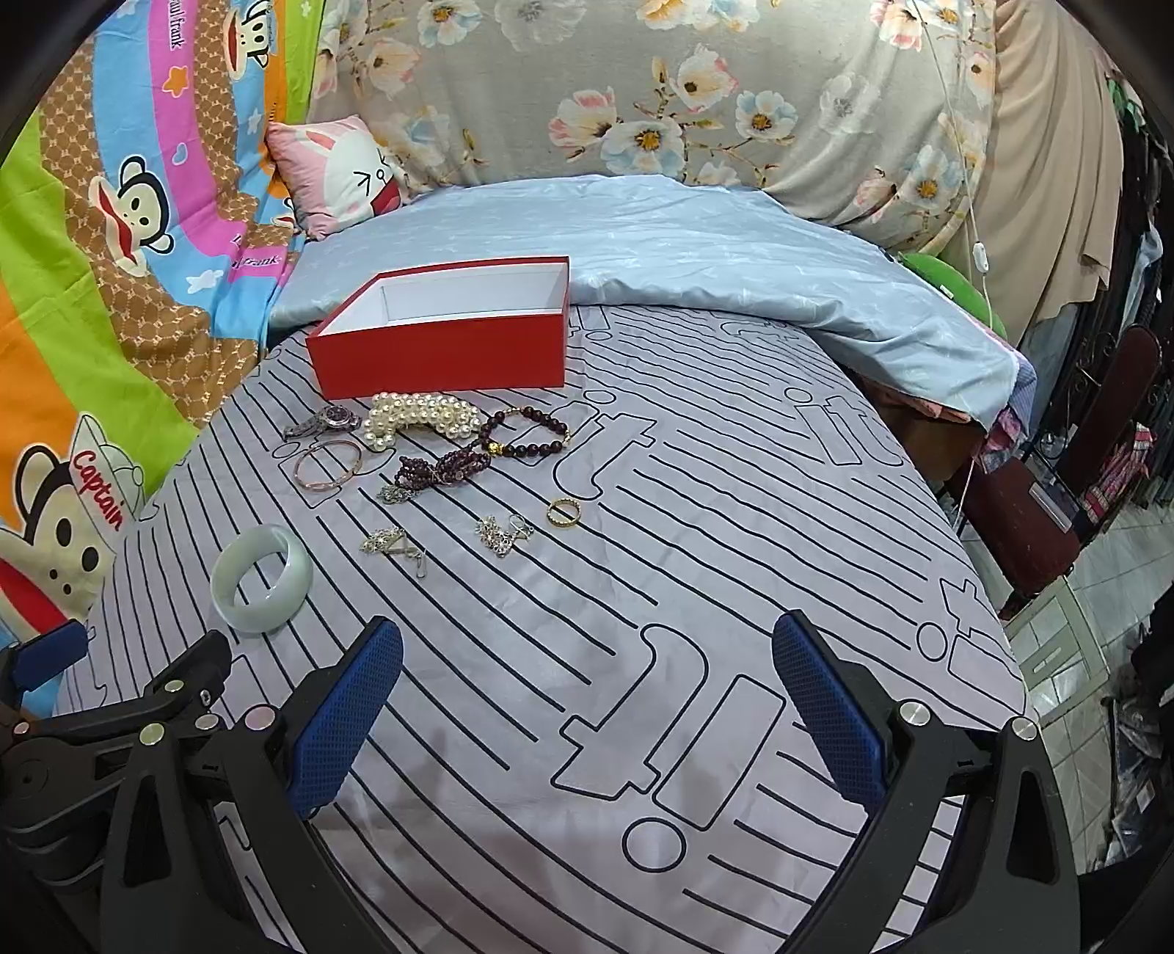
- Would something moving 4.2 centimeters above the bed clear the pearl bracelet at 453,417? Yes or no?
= yes
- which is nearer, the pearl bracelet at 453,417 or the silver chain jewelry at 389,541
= silver chain jewelry
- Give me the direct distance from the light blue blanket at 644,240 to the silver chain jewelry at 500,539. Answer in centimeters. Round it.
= 58
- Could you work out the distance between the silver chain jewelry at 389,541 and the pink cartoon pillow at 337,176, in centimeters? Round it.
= 101
